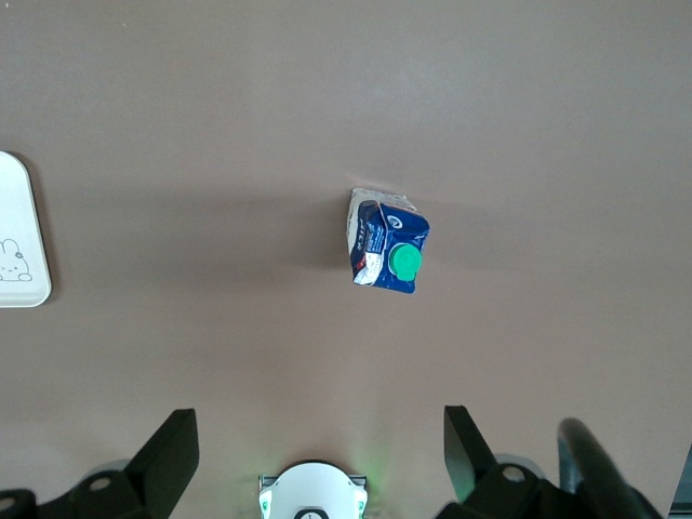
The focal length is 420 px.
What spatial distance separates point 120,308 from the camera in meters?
0.622

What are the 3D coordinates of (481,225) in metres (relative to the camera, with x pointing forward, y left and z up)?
(0.612, -0.195, 0.052)

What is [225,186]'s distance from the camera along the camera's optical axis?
57.8 cm

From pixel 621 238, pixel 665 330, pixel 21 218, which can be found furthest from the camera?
pixel 665 330

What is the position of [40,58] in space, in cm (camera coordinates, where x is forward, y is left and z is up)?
(52.0, 38.6, 25.4)

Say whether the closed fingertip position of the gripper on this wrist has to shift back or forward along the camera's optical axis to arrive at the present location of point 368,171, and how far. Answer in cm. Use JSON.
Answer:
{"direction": "forward", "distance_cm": 41.8}

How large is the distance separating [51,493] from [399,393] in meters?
0.623

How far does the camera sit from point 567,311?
2.162 ft

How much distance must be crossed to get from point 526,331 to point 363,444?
1.088 feet

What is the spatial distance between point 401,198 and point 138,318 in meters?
0.428

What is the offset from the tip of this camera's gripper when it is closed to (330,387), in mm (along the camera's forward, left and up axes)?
(515, 19, -145)

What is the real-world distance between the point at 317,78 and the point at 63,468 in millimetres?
753

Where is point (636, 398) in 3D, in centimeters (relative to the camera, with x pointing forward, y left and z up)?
(71.4, -49.6, -23.7)

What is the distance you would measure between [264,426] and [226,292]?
0.244 m

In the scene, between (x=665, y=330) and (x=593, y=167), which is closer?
(x=593, y=167)

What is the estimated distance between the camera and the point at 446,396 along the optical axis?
69.4 cm

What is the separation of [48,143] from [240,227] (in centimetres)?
27.1

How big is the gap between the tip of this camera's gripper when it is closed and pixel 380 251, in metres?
0.255

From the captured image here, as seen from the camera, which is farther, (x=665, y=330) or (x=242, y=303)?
(x=665, y=330)

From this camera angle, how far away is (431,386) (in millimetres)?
687

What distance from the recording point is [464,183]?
592 mm

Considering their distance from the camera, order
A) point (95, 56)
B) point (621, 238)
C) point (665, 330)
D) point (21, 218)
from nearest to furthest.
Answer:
point (95, 56) < point (21, 218) < point (621, 238) < point (665, 330)

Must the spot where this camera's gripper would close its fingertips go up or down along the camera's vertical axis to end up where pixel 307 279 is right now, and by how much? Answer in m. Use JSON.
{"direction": "up", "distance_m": 0.033}

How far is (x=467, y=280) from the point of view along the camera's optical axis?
2.087ft

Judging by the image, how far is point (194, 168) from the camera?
1.864 ft

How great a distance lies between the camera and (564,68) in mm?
553

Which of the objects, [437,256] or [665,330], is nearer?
[437,256]
